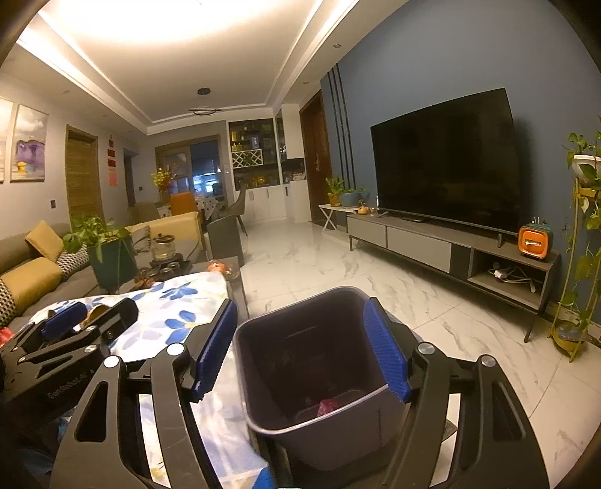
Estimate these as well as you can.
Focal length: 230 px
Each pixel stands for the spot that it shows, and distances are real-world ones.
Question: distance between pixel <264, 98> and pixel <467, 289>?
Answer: 4.50 m

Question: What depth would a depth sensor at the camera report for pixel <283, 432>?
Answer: 0.17 m

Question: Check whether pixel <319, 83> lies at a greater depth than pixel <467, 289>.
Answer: yes

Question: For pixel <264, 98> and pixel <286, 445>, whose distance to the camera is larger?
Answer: pixel <264, 98>

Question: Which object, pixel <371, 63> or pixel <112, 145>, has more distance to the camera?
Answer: pixel <112, 145>

